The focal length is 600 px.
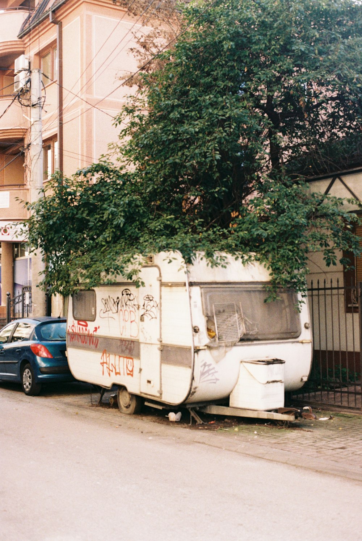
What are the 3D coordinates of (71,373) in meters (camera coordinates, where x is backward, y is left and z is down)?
(-11.80, 2.16, 2.03)

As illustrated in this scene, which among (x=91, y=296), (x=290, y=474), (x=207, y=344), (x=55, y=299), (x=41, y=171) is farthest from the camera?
(x=55, y=299)

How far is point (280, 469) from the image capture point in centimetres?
638

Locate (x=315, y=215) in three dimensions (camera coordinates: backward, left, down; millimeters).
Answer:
(-10016, -2247, -919)

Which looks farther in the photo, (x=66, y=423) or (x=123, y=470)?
(x=66, y=423)

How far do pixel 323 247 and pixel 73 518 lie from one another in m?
9.13

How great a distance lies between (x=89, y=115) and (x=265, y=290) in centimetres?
1348

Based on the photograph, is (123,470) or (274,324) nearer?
(123,470)

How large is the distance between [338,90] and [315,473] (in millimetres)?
7307

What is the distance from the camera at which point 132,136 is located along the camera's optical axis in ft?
38.9

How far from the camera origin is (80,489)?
18.4 ft

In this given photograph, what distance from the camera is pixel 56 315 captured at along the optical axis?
71.7 ft

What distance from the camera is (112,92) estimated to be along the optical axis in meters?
20.9

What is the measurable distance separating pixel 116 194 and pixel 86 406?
381 centimetres

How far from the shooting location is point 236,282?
28.7 ft

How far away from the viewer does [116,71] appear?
21.0 meters

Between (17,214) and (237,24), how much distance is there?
15036 millimetres

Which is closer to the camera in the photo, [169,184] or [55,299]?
[169,184]

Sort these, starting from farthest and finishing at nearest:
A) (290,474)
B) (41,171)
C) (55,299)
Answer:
1. (55,299)
2. (41,171)
3. (290,474)

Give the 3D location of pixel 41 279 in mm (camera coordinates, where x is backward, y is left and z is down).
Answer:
(-15508, 3610, 234)

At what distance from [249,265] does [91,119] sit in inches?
521

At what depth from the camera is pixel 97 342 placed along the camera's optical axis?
33.4 ft

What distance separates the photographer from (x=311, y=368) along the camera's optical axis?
10562 mm
